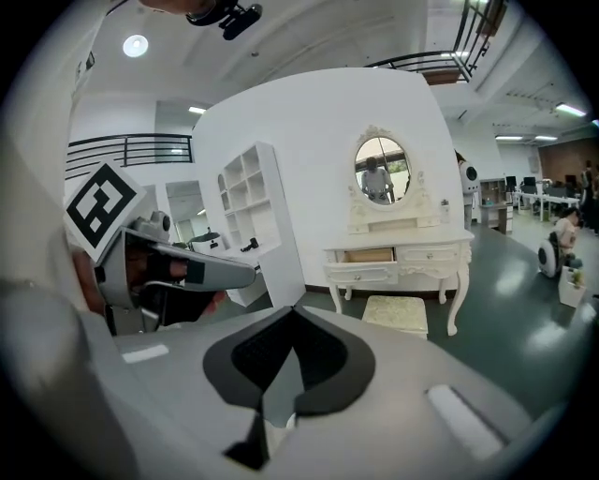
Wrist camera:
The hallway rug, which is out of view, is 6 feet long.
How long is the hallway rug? 6 feet
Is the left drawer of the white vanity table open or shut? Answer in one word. Open
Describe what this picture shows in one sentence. A fisheye view from a gripper shows an ornate white dressing table with an oval mirror and a stool against a white wall, with shelves to the left and an office area to the right.
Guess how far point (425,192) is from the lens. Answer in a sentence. The range from the camera to point (425,192) is 85 cm.
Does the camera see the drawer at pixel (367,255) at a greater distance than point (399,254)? Yes
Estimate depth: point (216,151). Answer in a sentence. In camera coordinates, point (216,151) has a depth of 208 cm.
